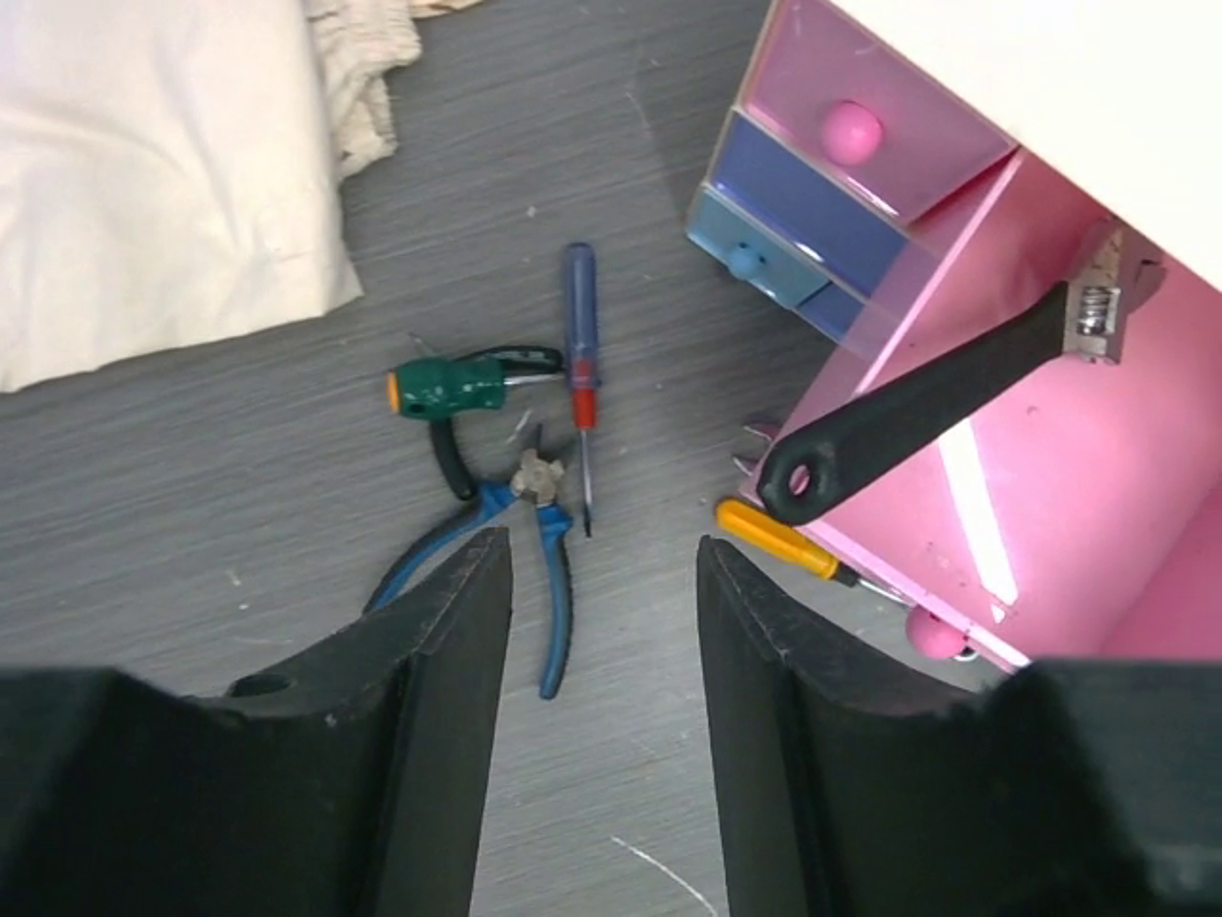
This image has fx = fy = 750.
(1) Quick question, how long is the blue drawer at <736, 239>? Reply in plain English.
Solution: Tip to tip, the blue drawer at <736, 239> measures about 7.7 cm.
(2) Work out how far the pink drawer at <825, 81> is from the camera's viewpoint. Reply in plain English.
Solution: The pink drawer at <825, 81> is at a depth of 22.5 cm.
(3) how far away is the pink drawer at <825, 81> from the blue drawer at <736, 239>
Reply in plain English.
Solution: The blue drawer at <736, 239> and the pink drawer at <825, 81> are 16.4 cm apart.
